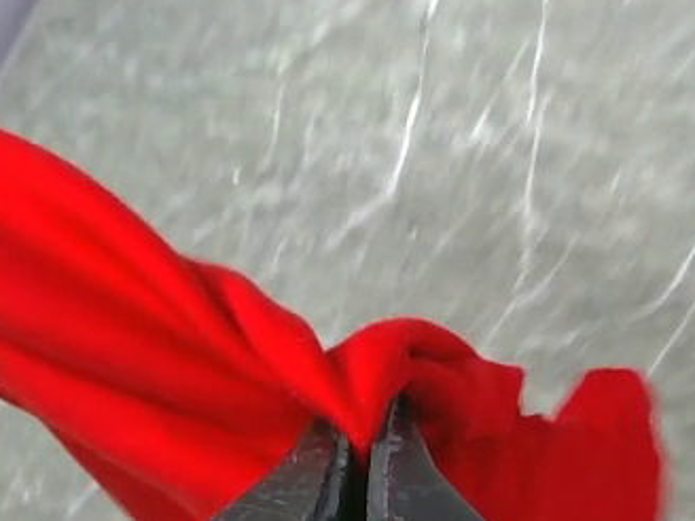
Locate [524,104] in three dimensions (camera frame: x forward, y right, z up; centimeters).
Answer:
(66.8, 14.2, 12.4)

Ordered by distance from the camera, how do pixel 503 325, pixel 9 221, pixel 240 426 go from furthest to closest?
pixel 503 325
pixel 9 221
pixel 240 426

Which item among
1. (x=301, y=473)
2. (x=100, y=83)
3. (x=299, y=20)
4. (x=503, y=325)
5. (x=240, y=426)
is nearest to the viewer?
(x=301, y=473)

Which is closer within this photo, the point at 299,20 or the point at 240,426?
the point at 240,426

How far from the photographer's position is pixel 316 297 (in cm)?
66.1

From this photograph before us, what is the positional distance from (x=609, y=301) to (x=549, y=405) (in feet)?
0.281

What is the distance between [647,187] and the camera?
603mm

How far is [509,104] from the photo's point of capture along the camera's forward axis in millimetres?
672

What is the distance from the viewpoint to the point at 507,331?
595 millimetres

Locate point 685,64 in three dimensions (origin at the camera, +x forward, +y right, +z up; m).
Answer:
(0.633, 0.260, 0.151)

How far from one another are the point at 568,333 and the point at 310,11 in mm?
400

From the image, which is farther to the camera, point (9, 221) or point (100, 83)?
point (100, 83)

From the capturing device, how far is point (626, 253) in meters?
0.588

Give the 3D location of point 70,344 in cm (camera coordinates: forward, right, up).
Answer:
(15.7, -5.1, -1.6)

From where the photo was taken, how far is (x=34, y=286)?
0.536 feet

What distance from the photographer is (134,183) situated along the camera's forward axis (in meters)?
0.777

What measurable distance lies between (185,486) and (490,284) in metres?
0.484

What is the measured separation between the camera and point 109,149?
2.643ft

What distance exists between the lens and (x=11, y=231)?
171mm

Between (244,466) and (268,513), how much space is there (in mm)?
62

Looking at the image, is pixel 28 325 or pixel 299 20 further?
pixel 299 20

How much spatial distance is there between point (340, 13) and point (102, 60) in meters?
0.253
